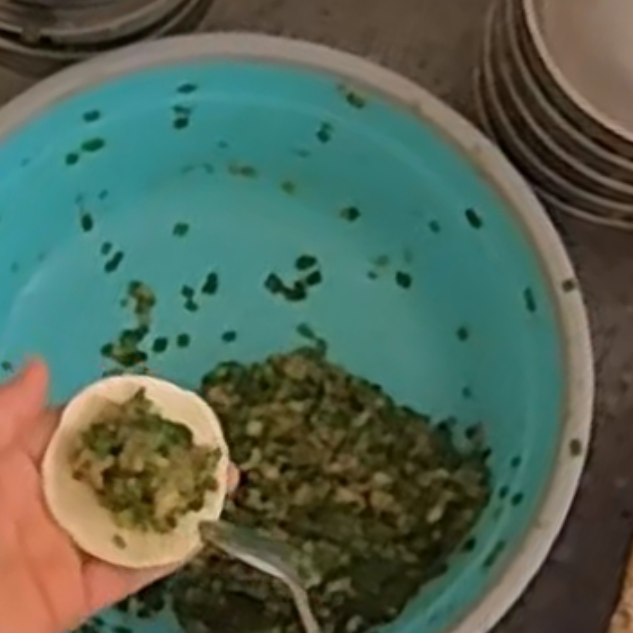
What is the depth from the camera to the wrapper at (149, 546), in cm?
51.4
